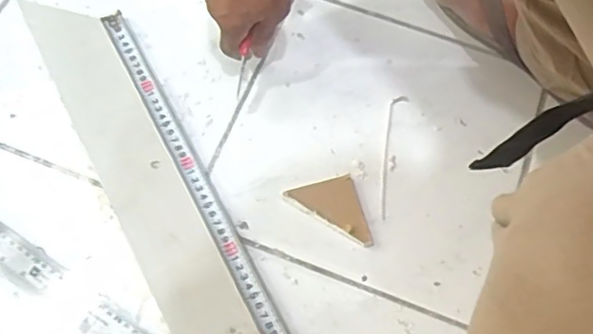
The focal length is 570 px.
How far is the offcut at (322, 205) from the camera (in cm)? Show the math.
Endpoints: (342, 174), (367, 246)
True size ≈ 7.4 cm
Apparent size = √((367 − 342)² + (246 − 174)²) = 76 px
Depth = focal length × true size ÷ apparent size = 570 × 7.4 ÷ 76 = 55.5 cm
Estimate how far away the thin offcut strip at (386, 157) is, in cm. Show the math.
Endpoints: (405, 96), (381, 219)
True size ≈ 12.9 cm
Apparent size = √((405 − 381)² + (219 − 96)²) = 125 px
Depth = focal length × true size ÷ apparent size = 570 × 12.9 ÷ 125 = 58.8 cm
